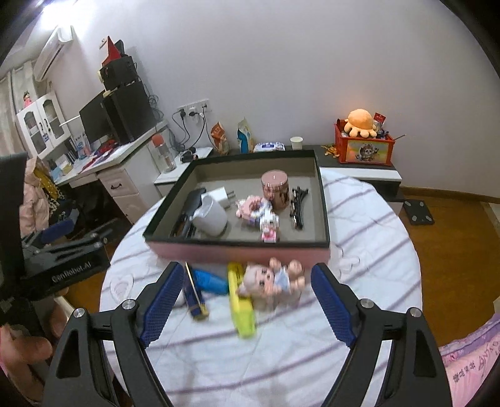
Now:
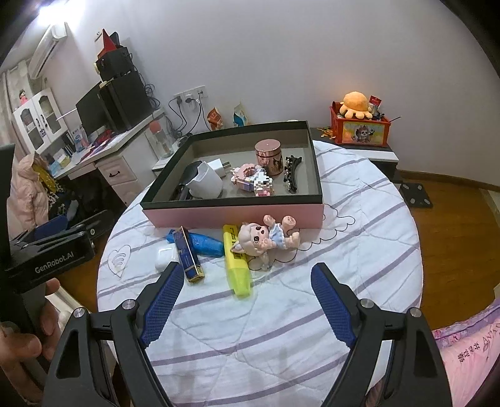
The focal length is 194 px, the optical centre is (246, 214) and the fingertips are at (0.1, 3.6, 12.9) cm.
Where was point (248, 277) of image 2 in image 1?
[253, 318]
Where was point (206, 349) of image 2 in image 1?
[211, 383]
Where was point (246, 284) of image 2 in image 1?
[250, 325]
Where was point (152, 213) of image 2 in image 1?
[154, 245]
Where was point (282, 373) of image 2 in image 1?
[282, 406]
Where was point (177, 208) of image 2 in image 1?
[180, 244]
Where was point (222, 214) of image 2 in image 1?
[227, 254]
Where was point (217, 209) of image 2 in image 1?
[222, 249]
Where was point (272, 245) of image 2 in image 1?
[277, 291]
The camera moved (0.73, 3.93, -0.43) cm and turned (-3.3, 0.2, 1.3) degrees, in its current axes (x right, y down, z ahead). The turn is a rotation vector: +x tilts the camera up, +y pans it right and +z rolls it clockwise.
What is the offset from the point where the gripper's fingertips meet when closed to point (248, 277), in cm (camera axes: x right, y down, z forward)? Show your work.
In image 1: (253, 318)
Lens distortion: too large to triangulate
Estimated depth ~ 21.9 cm
Right of the camera ~ 0.3 cm
Down from the camera ~ 7.4 cm
From the fingertips = (right, down, depth) - fingertips = (0.3, 7.4, 21.9) - (0.1, 3.6, 12.9) = (0.2, 3.8, 9.0) cm
If I closed now, would that point be between the fingertips? no
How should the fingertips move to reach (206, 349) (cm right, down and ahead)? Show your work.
In image 1: (211, 383)
Lens distortion: too large to triangulate
Estimated depth ~ 17.1 cm
Right of the camera ~ -4.4 cm
Down from the camera ~ 14.9 cm
From the fingertips = (right, down, depth) - fingertips = (-4.4, 14.9, 17.1) - (0.1, 3.6, 12.9) = (-4.5, 11.3, 4.2) cm
If I closed now, would that point be between the fingertips? no
